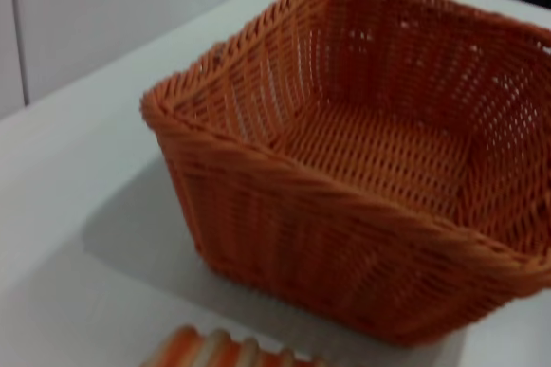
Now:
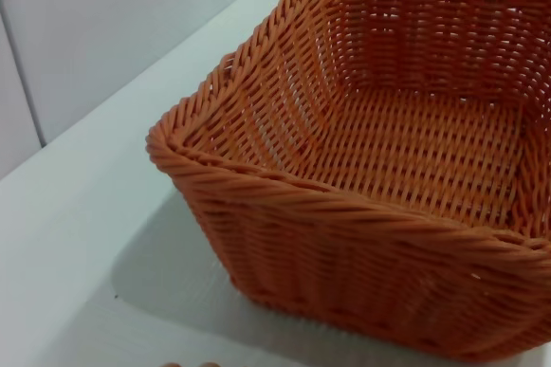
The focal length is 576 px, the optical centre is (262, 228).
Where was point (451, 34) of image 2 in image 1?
[418, 62]
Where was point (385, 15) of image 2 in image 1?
[362, 36]
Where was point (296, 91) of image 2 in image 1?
[274, 89]
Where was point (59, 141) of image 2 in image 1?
[43, 104]
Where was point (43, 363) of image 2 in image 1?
[8, 300]
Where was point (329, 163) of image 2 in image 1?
[296, 159]
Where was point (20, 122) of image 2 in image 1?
[10, 80]
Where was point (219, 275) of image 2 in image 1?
[184, 244]
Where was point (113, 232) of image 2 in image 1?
[88, 193]
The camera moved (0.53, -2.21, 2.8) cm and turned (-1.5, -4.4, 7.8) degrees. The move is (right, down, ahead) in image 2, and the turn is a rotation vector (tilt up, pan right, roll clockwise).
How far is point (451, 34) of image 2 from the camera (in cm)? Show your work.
Match in image 1: (418, 62)
Lens distortion: small
Without the rotation = (418, 62) rotated by (1.5, 4.4, -7.8) degrees = (442, 18)
Parallax in y = 18 - 34 = -16 px
Pixels from centre = 18 - 228 = -210 px
Depth = (focal length * move down - pixels from centre * move ahead) / parallax = (576 * (-2.21) - (-210) * 2.8) / (-16) = (-1272.96 - (-588)) / (-16) = -684.96 / (-16) = 42.8 cm
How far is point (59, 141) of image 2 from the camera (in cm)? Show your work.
Match in image 1: (43, 104)
Lens distortion: small
Without the rotation = (43, 104) rotated by (1.5, 4.4, -7.8) degrees = (76, 119)
Parallax in y = 119 - 141 = -22 px
Pixels from centre = 119 - 228 = -109 px
Depth = (focal length * move down - pixels from centre * move ahead) / parallax = (576 * (-2.21) - (-109) * 2.8) / (-22) = (-1272.96 - (-305.2)) / (-22) = -967.76 / (-22) = 44.0 cm
